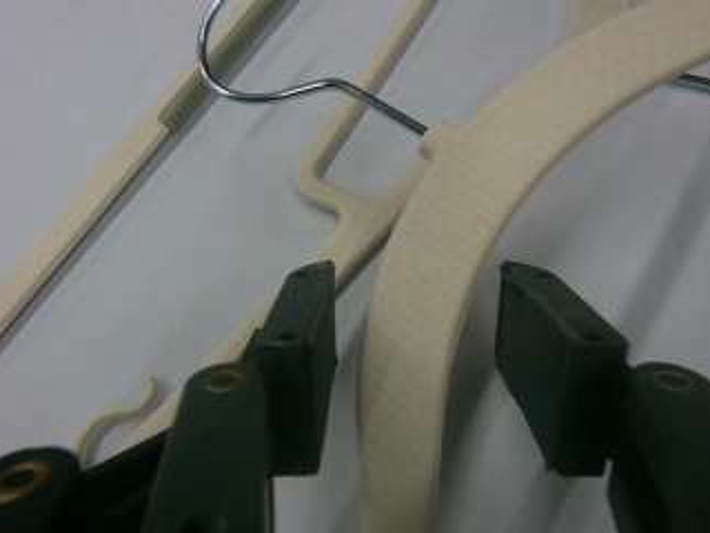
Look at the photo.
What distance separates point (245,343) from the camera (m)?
Approx. 0.115 m
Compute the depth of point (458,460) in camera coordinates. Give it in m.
Approx. 0.101 m
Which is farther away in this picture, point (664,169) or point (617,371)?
Point (664,169)
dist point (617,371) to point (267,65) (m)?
Approx. 0.141 m
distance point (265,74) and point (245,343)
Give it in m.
Approx. 0.092 m
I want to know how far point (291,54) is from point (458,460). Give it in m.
Approx. 0.133 m
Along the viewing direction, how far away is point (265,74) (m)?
Approx. 0.158 m
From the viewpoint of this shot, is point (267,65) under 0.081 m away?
No
